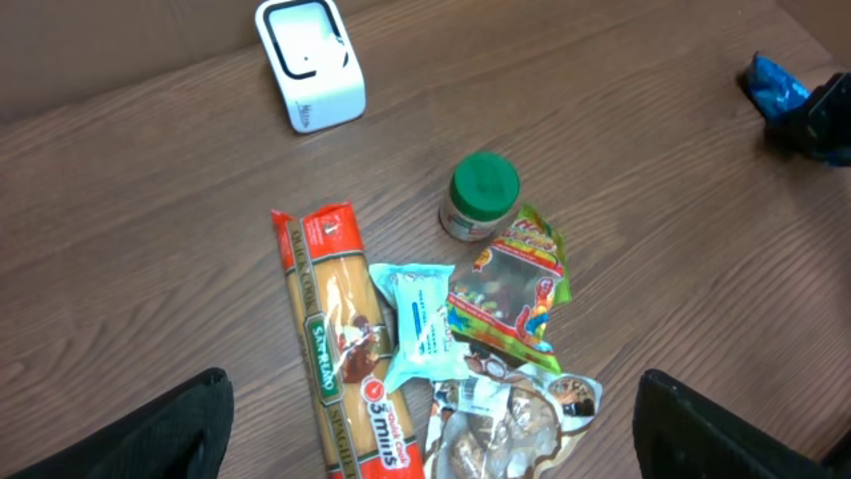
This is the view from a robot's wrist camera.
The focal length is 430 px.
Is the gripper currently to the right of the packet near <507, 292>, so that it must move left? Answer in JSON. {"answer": false}
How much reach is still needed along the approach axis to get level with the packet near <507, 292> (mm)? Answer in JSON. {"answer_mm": 282}
